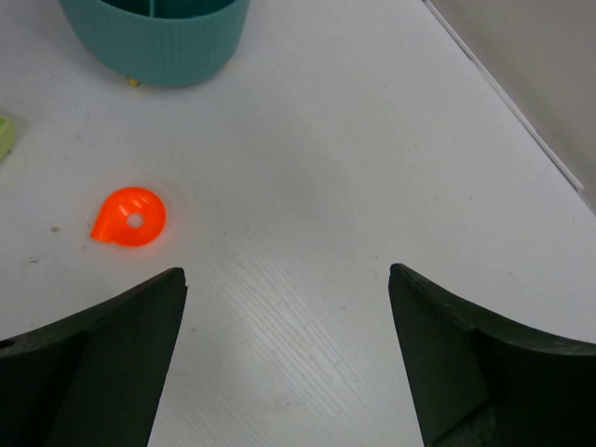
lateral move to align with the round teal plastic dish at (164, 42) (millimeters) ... left: 91
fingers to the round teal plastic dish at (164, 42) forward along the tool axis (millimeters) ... 187
